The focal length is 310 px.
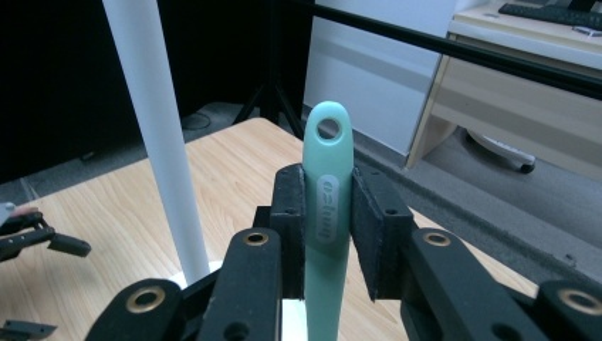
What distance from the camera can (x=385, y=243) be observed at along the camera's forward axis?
75mm

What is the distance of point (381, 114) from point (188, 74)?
1005mm

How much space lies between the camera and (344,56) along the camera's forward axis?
162.3 centimetres

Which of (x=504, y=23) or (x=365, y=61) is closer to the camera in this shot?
(x=504, y=23)

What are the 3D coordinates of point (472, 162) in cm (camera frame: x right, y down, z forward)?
(98.1, -4.3, 175.6)

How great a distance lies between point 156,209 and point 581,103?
136.6cm

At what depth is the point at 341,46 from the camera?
160.7cm

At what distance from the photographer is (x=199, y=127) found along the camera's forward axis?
5.780 ft

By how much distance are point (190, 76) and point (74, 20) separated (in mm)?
538

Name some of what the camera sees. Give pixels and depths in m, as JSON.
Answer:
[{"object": "green utensil handle", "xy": [327, 206], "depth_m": 0.104}]

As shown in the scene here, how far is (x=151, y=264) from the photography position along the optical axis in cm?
39.7

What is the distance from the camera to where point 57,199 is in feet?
1.553

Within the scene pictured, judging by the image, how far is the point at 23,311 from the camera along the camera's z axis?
0.341 meters

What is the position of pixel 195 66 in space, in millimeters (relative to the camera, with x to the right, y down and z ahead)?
(-529, -523, 1546)

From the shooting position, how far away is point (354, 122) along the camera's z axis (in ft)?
5.799

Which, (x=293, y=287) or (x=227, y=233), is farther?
(x=227, y=233)

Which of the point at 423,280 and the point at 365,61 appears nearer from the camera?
the point at 423,280

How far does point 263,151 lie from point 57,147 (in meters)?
1.117
